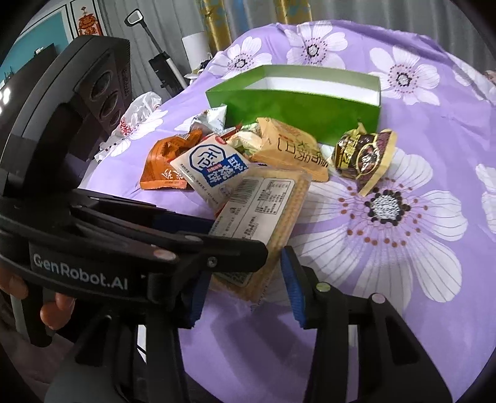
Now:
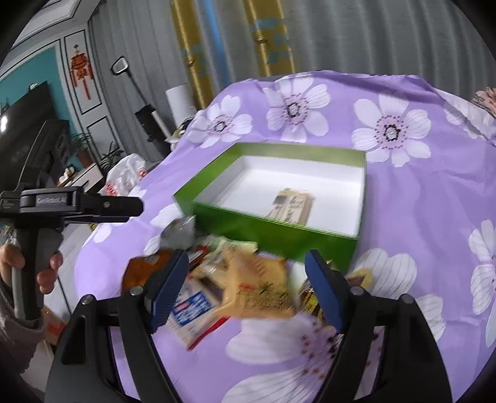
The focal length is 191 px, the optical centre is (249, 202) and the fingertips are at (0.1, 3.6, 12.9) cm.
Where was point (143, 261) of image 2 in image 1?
[172, 138]
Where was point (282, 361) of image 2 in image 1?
[324, 220]
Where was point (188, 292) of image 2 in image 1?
[222, 156]
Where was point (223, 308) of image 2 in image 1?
[264, 150]
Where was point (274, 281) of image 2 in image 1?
[309, 143]
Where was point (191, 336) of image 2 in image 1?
[222, 197]
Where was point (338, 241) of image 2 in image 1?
[364, 109]
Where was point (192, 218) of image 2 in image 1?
[224, 108]
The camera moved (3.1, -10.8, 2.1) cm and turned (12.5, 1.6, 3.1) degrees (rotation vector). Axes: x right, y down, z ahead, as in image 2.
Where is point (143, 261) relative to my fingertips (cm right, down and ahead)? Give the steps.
Same point in image 1: (172, 138)
Lens distortion: too large to triangulate
Depth: about 21.6 cm
Right of the camera: about -14.1 cm
Down from the camera: about 7.9 cm
Offset = (right, down, depth) - fingertips = (-14.1, 7.9, 21.6) - (0.1, 3.6, 12.9) = (-14.2, 4.3, 8.7) cm
Between the fingers? no
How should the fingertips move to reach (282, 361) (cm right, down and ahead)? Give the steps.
Same point in image 1: (324, 220)
Lens distortion: too large to triangulate
Depth: about 13.6 cm
Right of the camera: about 3.3 cm
Down from the camera: about 15.7 cm
Offset = (right, down, depth) - fingertips = (3.3, 15.7, 13.6) - (0.1, 3.6, 12.9) = (3.2, 12.1, 0.7) cm
Between the fingers? no
